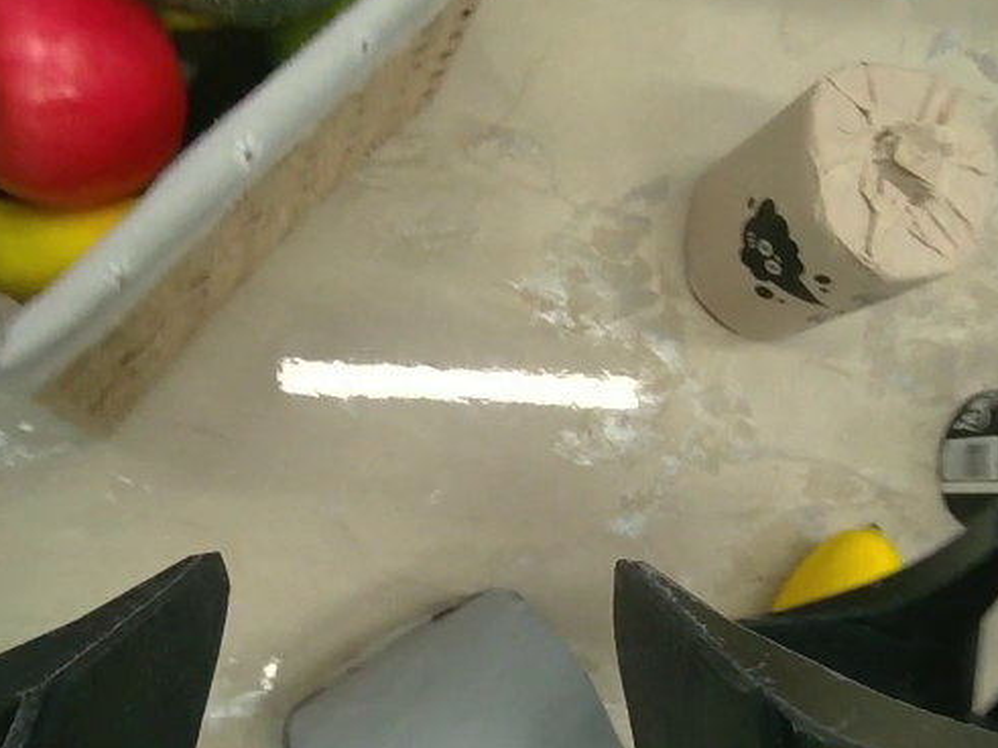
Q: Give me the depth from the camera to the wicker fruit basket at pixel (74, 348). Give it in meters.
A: 0.214 m.
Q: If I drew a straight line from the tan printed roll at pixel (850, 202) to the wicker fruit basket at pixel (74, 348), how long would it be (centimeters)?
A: 31.5 cm.
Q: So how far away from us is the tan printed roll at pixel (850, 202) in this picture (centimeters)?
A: 34.4 cm.
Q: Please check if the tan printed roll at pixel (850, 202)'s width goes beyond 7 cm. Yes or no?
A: Yes.
